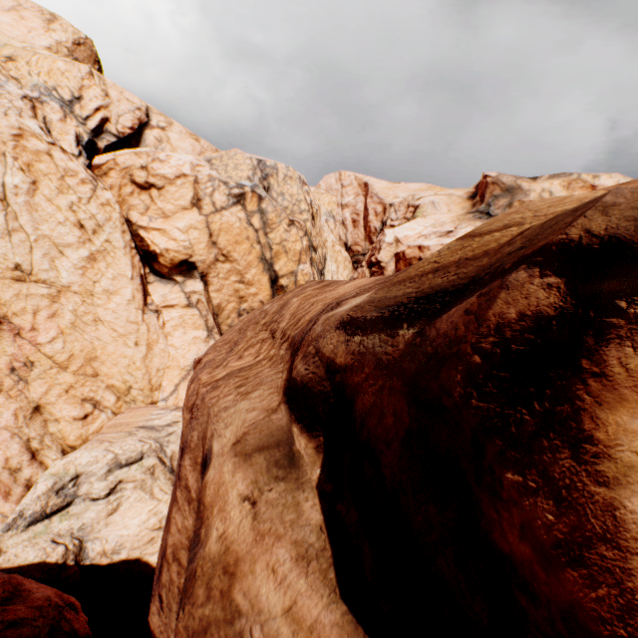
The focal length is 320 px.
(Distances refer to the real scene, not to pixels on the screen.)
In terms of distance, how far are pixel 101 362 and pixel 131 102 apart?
21.2 m

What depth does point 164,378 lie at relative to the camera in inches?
849

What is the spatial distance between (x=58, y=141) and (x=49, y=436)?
60.7ft

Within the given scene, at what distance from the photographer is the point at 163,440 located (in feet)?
52.5

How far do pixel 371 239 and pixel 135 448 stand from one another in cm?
3609

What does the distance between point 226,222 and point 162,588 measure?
82.5 ft

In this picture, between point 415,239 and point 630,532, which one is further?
point 415,239

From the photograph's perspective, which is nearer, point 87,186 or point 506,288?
point 506,288

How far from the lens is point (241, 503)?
3.68 m

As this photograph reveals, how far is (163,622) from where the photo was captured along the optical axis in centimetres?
541

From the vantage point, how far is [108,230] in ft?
69.3

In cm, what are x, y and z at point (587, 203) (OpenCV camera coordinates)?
(139, -60, 166)

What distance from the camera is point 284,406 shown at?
4.64 meters

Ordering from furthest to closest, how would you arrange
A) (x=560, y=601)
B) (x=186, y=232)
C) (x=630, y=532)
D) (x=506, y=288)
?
1. (x=186, y=232)
2. (x=506, y=288)
3. (x=560, y=601)
4. (x=630, y=532)

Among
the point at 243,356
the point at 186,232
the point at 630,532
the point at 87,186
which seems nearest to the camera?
the point at 630,532

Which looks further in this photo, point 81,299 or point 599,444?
point 81,299

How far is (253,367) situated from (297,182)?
30936 mm

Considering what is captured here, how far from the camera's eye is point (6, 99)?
1780cm

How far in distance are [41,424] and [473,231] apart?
1996cm

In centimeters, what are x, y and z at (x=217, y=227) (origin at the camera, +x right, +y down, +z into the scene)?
(-827, -746, 2608)

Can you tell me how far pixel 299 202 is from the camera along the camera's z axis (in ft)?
108

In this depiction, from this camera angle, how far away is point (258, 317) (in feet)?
25.0

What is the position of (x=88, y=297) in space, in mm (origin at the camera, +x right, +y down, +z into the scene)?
(-13858, -1287, 19156)
